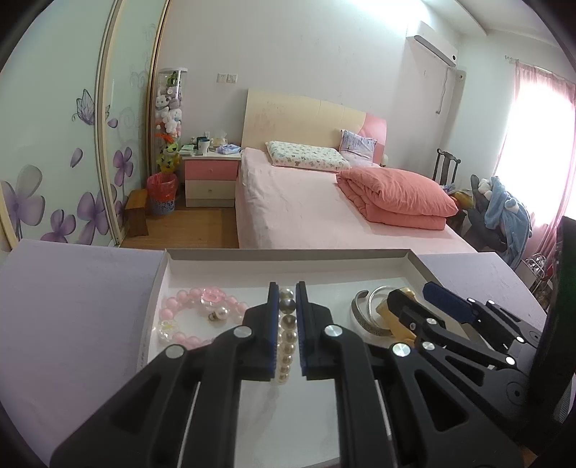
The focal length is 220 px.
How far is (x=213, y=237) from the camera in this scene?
1.47 meters

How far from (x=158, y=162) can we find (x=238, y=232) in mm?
1008

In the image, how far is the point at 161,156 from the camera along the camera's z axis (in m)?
1.57

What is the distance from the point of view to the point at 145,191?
1401 mm

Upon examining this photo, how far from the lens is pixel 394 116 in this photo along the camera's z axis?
6.679ft

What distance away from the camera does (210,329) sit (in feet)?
0.57

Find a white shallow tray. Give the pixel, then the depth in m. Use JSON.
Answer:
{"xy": [288, 257], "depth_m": 0.247}

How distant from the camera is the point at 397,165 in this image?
2.41 meters

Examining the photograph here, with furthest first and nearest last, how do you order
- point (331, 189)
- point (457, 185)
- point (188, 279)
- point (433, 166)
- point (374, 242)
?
point (433, 166) → point (457, 185) → point (331, 189) → point (374, 242) → point (188, 279)

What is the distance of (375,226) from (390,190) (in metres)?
0.21

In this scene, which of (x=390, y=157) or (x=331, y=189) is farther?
(x=390, y=157)

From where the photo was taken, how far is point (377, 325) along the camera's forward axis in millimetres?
198

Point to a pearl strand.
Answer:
(287, 335)

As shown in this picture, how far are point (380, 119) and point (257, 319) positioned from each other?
2486 millimetres

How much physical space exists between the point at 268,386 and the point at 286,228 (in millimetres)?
796

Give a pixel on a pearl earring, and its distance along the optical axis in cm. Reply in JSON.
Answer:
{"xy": [220, 314], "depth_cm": 18.4}

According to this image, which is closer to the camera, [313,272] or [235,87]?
[313,272]

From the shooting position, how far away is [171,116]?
1.40 m

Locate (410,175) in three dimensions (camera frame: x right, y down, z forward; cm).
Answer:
(78.6, -37.8, 121.5)

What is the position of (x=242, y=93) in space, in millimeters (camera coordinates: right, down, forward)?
(-390, -1236, 1616)

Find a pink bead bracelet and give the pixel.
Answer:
[187,298]
